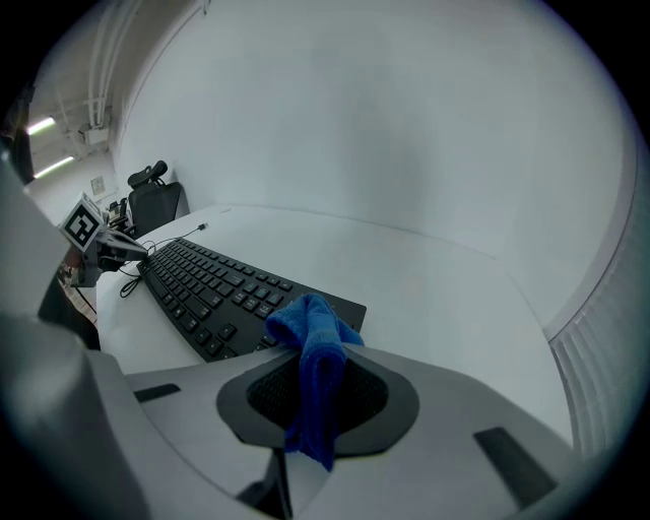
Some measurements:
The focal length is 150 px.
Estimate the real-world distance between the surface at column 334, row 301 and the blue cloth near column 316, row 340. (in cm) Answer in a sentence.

The distance is about 8.2 cm.

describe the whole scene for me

A fisheye view over a white desk against a plain white wall, with a black keyboard and its cable on the desk and a blue cloth at the gripper in front. On the left there's a black-and-white square marker, with a dark office chair and ceiling lights further back.

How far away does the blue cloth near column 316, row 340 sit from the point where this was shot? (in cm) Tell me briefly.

Depth: 8.1 cm.

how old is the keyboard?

Can't tell from a photo.

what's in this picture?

A wrist or gripper camera view of a white desk with a black keyboard on it and a blue cloth held at the gripper.

